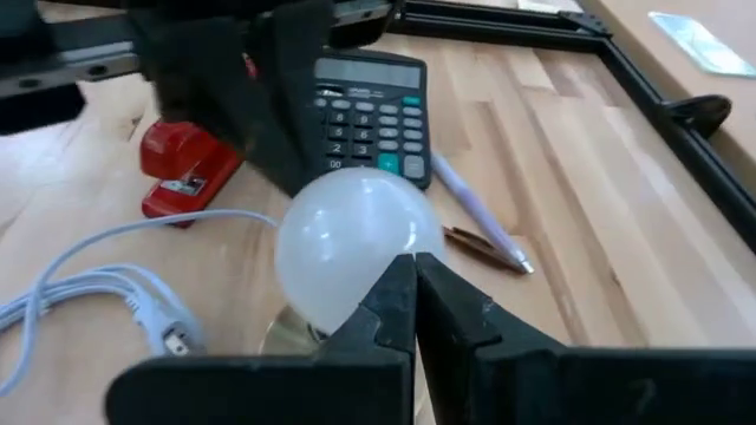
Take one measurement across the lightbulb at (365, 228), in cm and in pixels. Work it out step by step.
True size: about 5.8 cm
Edges: (281, 283), (421, 192)
Apparent size = sqrt((421 - 281)^2 + (283 - 192)^2) = 167 px
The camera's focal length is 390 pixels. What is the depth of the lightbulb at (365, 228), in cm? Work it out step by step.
Distance = focal length * true size / apparent size = 390 * 5.8 / 167 = 13.5 cm
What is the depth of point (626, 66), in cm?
49.1
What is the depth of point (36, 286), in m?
0.231
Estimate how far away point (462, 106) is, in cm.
41.7
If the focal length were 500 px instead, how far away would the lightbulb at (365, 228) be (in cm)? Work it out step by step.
Distance = focal length * true size / apparent size = 500 * 5.8 / 167 = 17.4 cm
